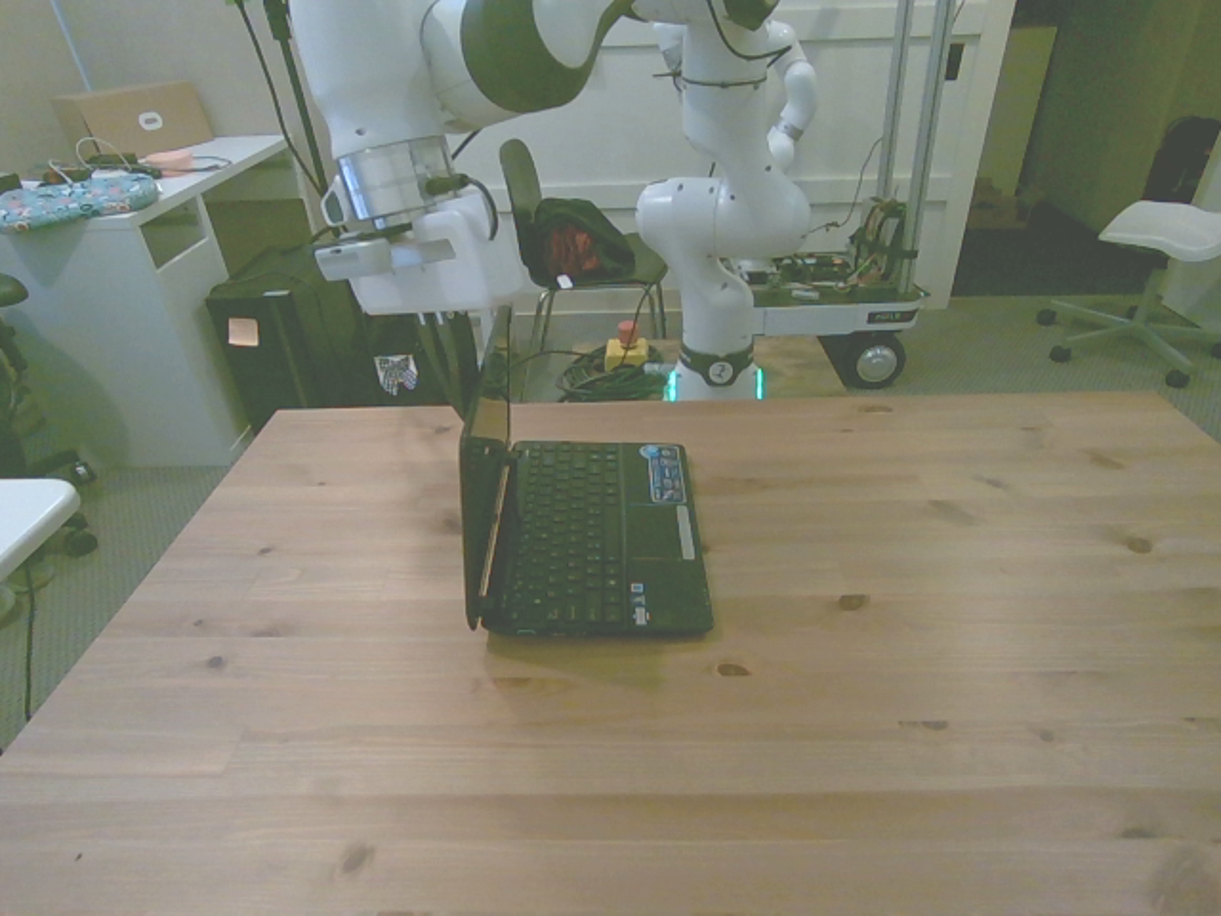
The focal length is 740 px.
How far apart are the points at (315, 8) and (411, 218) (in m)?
0.145
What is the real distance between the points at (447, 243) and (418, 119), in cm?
9.1
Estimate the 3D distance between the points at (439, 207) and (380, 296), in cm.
13.5
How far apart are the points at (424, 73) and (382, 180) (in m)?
0.087
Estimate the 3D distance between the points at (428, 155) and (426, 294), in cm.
10.3
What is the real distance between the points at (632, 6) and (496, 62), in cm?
44.1
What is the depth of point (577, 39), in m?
0.529
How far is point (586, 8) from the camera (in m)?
0.540
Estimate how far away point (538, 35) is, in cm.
50.8
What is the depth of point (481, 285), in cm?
53.4
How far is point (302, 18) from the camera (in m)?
0.508
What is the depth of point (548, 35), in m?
0.512
